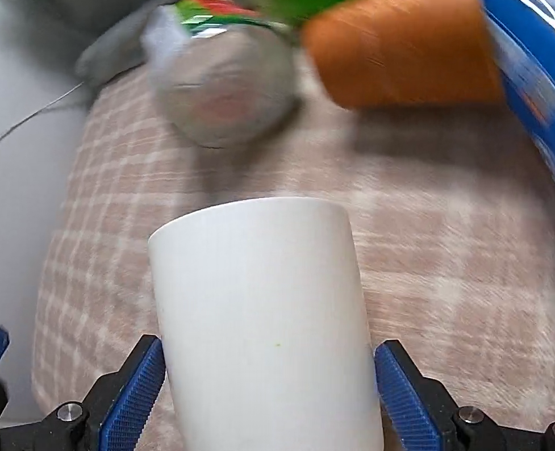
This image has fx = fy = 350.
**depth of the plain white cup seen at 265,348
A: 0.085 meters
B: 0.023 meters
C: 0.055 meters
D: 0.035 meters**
A

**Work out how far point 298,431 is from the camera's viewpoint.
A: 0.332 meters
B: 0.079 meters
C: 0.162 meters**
B

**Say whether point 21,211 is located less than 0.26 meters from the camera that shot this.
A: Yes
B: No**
B

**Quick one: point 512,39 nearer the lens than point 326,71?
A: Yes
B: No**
A

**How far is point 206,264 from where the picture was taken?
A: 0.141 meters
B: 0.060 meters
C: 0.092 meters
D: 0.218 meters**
C

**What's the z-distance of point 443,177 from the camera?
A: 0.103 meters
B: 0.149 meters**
B

